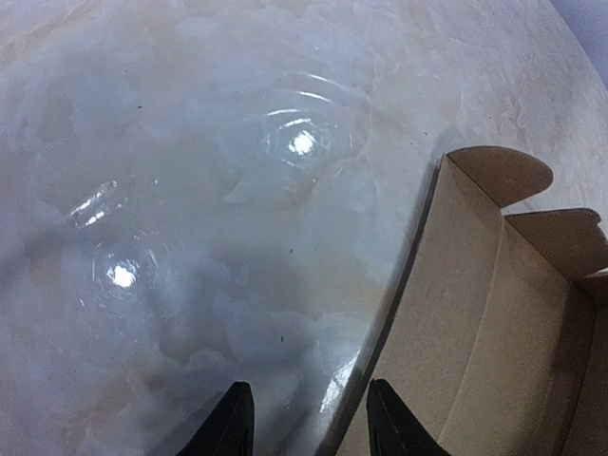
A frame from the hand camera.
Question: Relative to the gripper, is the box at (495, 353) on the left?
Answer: No

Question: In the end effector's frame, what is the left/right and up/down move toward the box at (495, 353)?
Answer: Right: 93 millimetres and down: 30 millimetres

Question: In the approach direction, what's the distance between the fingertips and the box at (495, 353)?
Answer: 36 millimetres

